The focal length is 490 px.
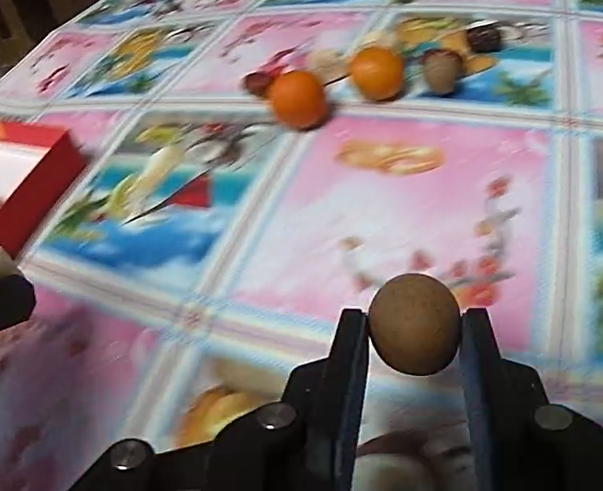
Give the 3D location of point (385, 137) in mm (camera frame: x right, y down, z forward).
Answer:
(41, -53, 236)

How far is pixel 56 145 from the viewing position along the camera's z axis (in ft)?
0.88

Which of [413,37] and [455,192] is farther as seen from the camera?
[413,37]

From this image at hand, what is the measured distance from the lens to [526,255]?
0.17 meters

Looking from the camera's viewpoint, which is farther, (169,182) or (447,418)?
(169,182)

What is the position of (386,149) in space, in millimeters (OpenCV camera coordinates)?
(40, -46, 230)

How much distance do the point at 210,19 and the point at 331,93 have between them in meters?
0.21

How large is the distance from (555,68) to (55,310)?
0.30 meters

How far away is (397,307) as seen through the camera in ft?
0.37

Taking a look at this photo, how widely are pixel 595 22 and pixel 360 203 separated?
9.06 inches

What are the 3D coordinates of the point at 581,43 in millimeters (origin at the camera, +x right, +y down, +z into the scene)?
(175, -129, 257)

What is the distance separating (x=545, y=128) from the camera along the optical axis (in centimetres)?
21.3

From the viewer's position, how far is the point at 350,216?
0.682 feet

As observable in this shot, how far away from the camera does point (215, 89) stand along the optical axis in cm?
31.4

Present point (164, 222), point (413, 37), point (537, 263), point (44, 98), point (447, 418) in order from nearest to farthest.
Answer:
point (447, 418) < point (537, 263) < point (164, 222) < point (413, 37) < point (44, 98)

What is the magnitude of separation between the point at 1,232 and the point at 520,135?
0.28 m

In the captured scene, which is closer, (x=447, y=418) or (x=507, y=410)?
(x=507, y=410)

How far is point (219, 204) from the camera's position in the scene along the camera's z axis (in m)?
0.23

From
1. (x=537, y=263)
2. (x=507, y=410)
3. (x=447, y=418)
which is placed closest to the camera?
(x=507, y=410)

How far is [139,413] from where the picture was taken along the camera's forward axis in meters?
0.17

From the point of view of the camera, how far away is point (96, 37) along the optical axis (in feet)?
1.56

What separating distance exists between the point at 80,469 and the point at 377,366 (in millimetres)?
121

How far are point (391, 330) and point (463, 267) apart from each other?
0.268 feet
